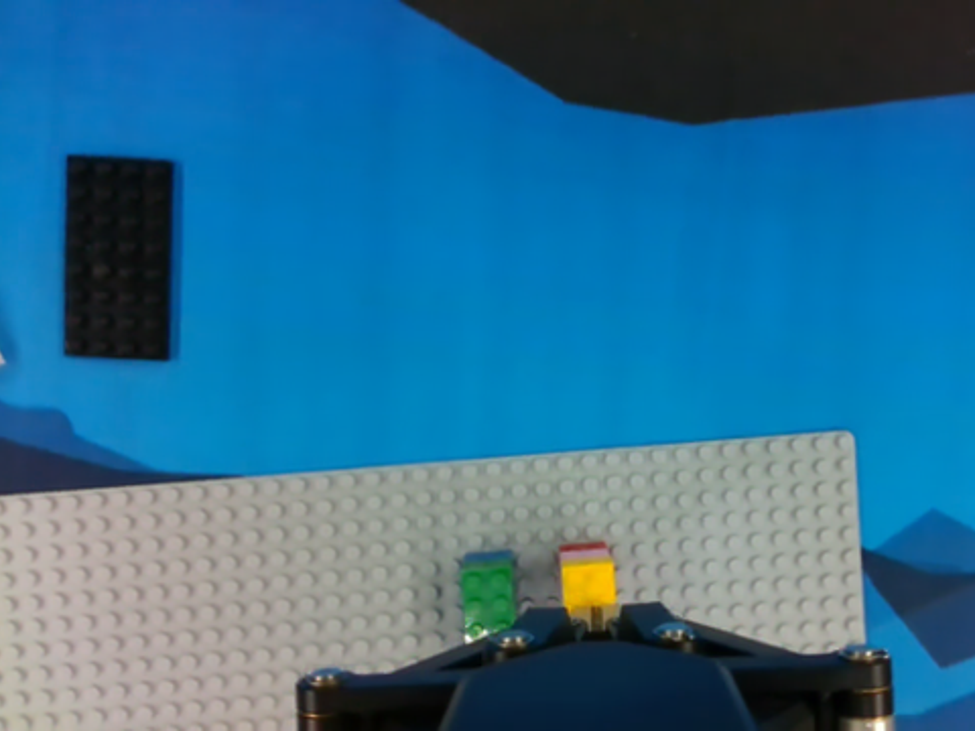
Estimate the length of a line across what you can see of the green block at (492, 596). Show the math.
Actual span: about 1.7 cm
Opposite edges: (462, 596), (514, 596)
Span in pixels = 514 - 462 = 52 px
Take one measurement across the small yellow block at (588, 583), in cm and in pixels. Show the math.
Actual span: about 1.6 cm
Opposite edges: (564, 586), (614, 581)
Span in pixels = sqrt((614 - 564)^2 + (586 - 581)^2) = 50 px
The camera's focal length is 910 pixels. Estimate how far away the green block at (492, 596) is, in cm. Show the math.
Distance from the camera = focal length * actual span / span in pixels = 910 * 1.7 / 52 = 29.8 cm
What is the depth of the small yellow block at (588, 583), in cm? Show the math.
Distance from the camera = focal length * actual span / span in pixels = 910 * 1.6 / 50 = 29.1 cm
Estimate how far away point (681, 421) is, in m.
0.31
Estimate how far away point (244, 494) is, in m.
0.30
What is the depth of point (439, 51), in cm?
29.7
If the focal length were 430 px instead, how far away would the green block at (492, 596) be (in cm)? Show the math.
Distance from the camera = focal length * actual span / span in pixels = 430 * 1.7 / 52 = 14.1 cm
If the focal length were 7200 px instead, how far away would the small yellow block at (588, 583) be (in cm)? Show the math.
Distance from the camera = focal length * actual span / span in pixels = 7200 * 1.6 / 50 = 230.4 cm
